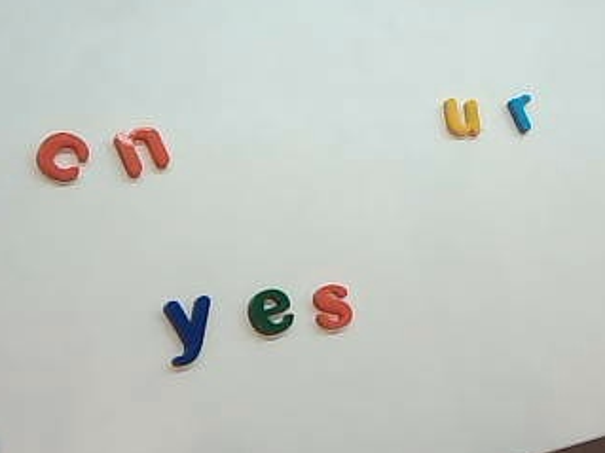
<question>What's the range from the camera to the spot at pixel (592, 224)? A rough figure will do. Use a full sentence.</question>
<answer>The estimated depth of the spot at pixel (592, 224) from the camera is 55 cm.</answer>
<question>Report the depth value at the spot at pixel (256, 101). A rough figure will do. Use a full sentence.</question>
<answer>The camera is separated from the spot at pixel (256, 101) by 49 cm.</answer>
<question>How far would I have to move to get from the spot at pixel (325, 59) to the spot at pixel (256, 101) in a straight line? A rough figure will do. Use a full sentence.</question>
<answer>The direct distance between the spot at pixel (325, 59) and the spot at pixel (256, 101) works out to 5 cm.</answer>
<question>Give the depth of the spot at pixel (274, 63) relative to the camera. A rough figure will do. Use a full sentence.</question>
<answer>The distance from the camera to the spot at pixel (274, 63) is 50 cm.</answer>
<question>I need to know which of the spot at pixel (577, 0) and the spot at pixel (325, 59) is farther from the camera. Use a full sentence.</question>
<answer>Between the spot at pixel (577, 0) and the spot at pixel (325, 59), the more distant from the lens is the spot at pixel (577, 0).</answer>
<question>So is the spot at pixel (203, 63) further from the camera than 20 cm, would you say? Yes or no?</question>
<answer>Yes.</answer>
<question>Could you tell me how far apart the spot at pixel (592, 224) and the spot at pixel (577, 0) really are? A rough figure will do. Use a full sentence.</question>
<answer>The vector from the spot at pixel (592, 224) to the spot at pixel (577, 0) has a length of 17 cm.</answer>
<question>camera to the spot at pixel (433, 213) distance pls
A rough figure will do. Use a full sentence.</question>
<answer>The spot at pixel (433, 213) lies at roughly 51 cm from the camera.</answer>
